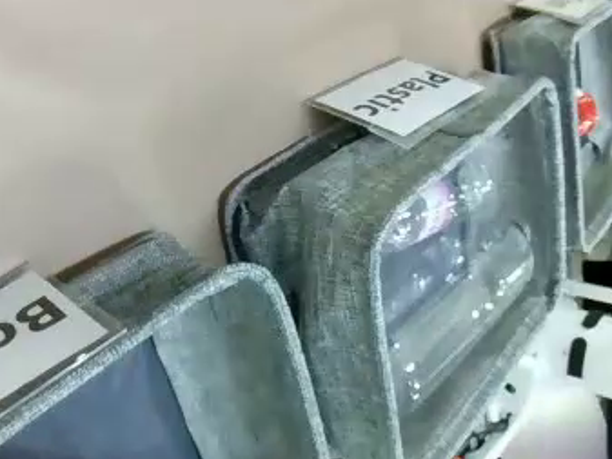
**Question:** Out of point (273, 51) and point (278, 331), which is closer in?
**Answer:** Point (278, 331)

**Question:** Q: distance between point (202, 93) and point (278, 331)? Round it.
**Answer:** 0.15 m

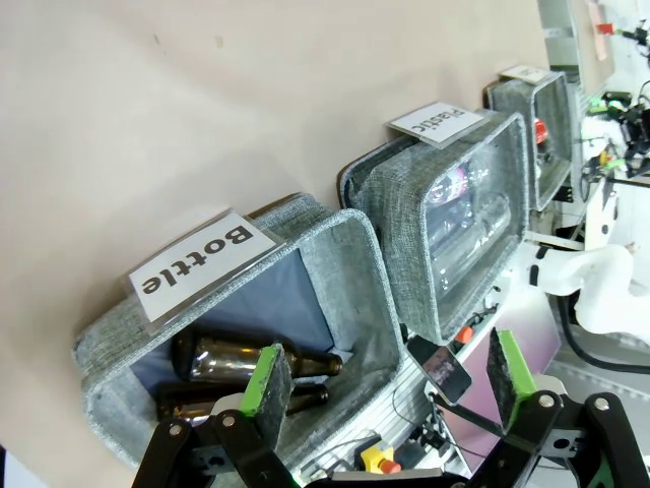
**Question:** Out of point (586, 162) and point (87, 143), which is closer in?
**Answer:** Point (87, 143)

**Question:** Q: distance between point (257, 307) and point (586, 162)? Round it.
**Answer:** 1.85 m

